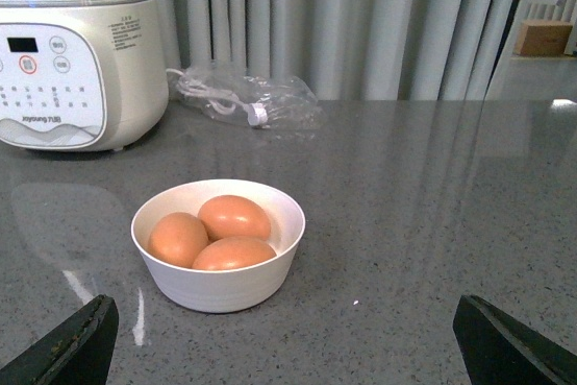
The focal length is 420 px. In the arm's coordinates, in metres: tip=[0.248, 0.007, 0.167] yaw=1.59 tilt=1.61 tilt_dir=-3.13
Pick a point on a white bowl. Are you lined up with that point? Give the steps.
White bowl: pixel (226, 291)
Spot straight below the gripper: below the image
Gap right in the image ≈ -0.022 m
Gap up in the image ≈ 0.123 m
Image right, in the arm's axes = (cos(yaw), sin(yaw)) = (cos(1.59), sin(1.59)) = (-0.019, 1.000)
Image up, in the arm's axes = (-sin(yaw), cos(yaw)) = (-1.000, -0.019)
Move = gap right * image right + gap up * image up = -0.022 * (-0.019, 1.000) + 0.123 * (-1.000, -0.019) = (-0.123, -0.024) m
Target = tip + move = (0.248, 0.007) + (-0.123, -0.024) = (0.125, -0.017) m
Distance to move = sqrt((-0.123)^2 + (-0.024)^2) = 0.125 m
Lined up (within 0.02 m)? 0.125 >= 0.02, so no
